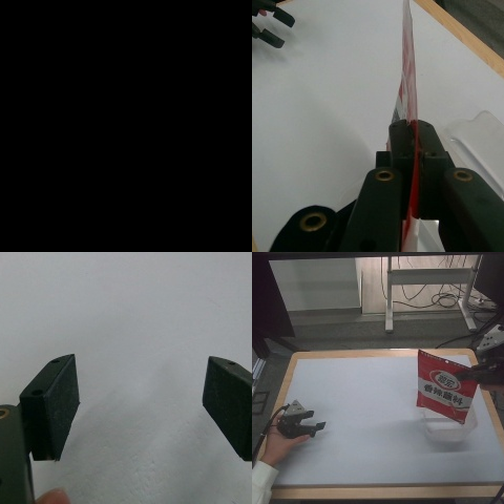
Query: What is the distance between the surface at (x=453, y=197) and the surface at (x=481, y=159), measured point to point? Tell me briefly.
Result: approx 32.9 centimeters
Query: distance camera the surface at (x=481, y=159)
Tell me briefly.
Result: Somewhere near 35.8 centimeters.
Query: Is the surface at (x=315, y=167) less than 21 centimeters out from the lens?
Result: Nope.
Query: Is the gap between the camera and the surface at (x=360, y=91) smaller than 100 centimeters?
Result: Yep.
Query: What depth would a depth sensor at the camera report for the surface at (x=453, y=197)? Tell me briefly.
Result: Its depth is about 6.4 centimeters.
Query: The surface at (x=360, y=91) and the surface at (x=315, y=167): distance? Tell me briefly.
Result: I get 16.2 centimeters.
Query: How far do you reckon the surface at (x=344, y=69) is from the surface at (x=325, y=37)? Tell me briefly.
Result: It's about 10.4 centimeters.
